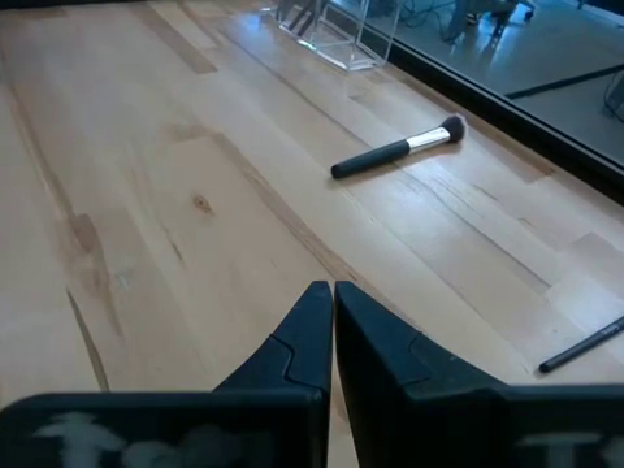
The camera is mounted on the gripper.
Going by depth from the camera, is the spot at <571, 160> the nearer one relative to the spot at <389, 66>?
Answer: yep
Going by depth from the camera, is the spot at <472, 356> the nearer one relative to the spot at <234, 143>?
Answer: yep
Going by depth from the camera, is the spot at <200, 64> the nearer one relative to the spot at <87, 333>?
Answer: nope
